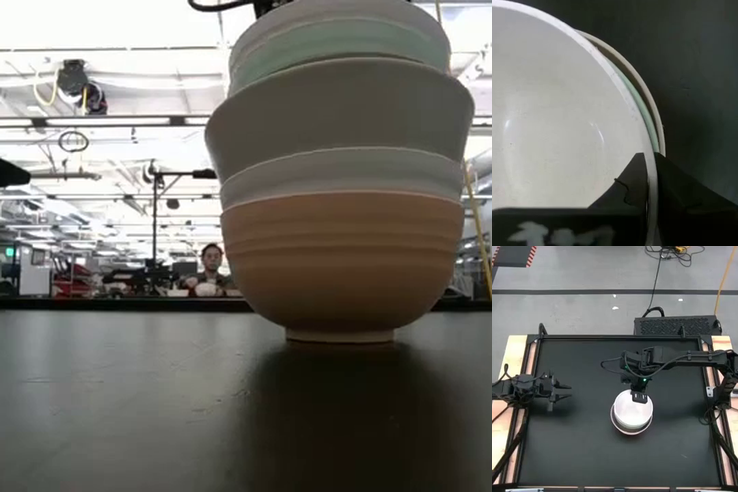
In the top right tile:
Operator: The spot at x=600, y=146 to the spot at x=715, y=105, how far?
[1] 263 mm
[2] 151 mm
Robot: 2
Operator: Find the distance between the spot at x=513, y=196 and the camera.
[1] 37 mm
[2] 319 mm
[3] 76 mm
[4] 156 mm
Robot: 4
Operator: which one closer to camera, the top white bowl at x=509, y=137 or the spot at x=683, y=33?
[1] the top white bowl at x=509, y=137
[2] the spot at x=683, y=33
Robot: 1
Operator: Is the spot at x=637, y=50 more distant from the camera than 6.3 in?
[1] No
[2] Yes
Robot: 2
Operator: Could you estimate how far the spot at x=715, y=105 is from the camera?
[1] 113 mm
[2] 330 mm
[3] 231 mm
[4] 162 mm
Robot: 3
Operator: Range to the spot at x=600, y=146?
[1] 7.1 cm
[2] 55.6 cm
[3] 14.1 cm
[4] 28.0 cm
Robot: 3
